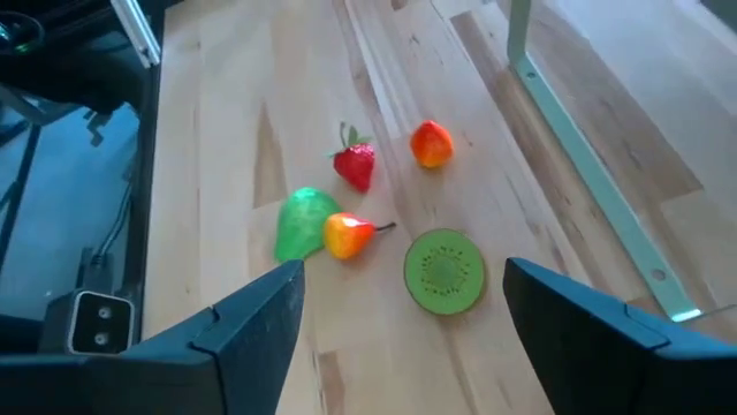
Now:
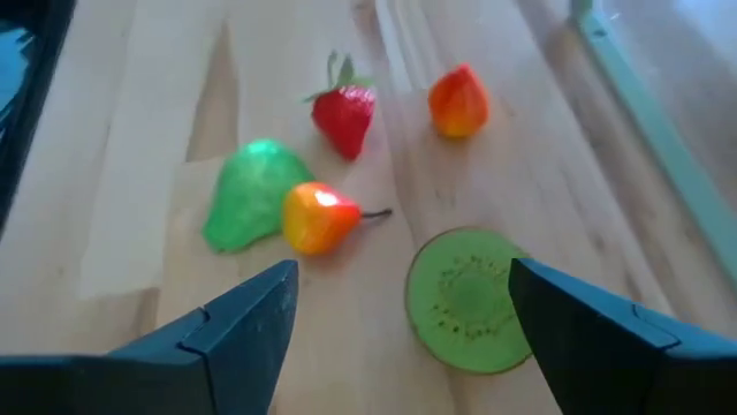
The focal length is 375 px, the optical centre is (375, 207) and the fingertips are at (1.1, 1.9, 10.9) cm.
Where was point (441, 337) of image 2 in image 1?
[427, 297]
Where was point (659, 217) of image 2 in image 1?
[573, 205]
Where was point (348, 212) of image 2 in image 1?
[365, 229]
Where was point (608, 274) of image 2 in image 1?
[542, 249]
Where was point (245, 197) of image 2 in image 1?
[298, 228]
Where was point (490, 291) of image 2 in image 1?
[452, 266]
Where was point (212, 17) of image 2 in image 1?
[253, 102]
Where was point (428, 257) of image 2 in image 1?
[415, 250]
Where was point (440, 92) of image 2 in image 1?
[417, 140]
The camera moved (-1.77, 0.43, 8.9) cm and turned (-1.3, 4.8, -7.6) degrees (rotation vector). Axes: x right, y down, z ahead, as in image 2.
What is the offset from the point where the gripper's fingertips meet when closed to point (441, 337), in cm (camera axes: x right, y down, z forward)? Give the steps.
In image 1: (427, 297)
Lens distortion: small
Without the rotation = (427, 297) rotated by (1.3, -4.8, 7.6) degrees = (384, 291)
Parallax in x = 384 − 441 = -57 px
Pixels from centre = 384 − 375 = 9 px
Depth = (focal length × move right − pixels from centre × move ahead) ÷ parallax = (375 × (-1.77) − 9 × 8.9) ÷ (-57) = (-663.75 − 80.1) ÷ (-57) = -743.85 ÷ (-57) = 13.1 cm
Right of the camera = (x − centre x) × depth ÷ focal length = (441 − 375) × 13.1 ÷ 375 = 2.3 cm
Down from the camera = (y − centre y) × depth ÷ focal length = (337 − 207) × 13.1 ÷ 375 = 4.5 cm
Offset = (right, down, depth) − fingertips = (2.3, 4.5, 13.1) − (1.1, 1.9, 10.9) = (1.2, 2.6, 2.2) cm
Would closing now pinch that exact spot? no
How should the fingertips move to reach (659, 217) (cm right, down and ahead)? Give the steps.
In image 1: (573, 205)
Lens distortion: small
Without the rotation = (573, 205) rotated by (1.3, -4.8, 7.6) degrees = (534, 220)
Parallax in x = 534 − 659 = -125 px
Pixels from centre = 534 − 375 = 159 px
Depth = (focal length × move right − pixels from centre × move ahead) ÷ parallax = (375 × (-1.77) − 159 × 8.9) ÷ (-125) = (-663.75 − 1415.1) ÷ (-125) = -2078.85 ÷ (-125) = 16.6 cm
Right of the camera = (x − centre x) × depth ÷ focal length = (659 − 375) × 16.6 ÷ 375 = 12.6 cm
Down from the camera = (y − centre y) × depth ÷ focal length = (217 − 207) × 16.6 ÷ 375 = 0.4 cm
Offset = (right, down, depth) − fingertips = (12.6, 0.4, 16.6) − (1.1, 1.9, 10.9) = (11.5, -1.5, 5.7) cm
Would closing now pinch that exact spot? no
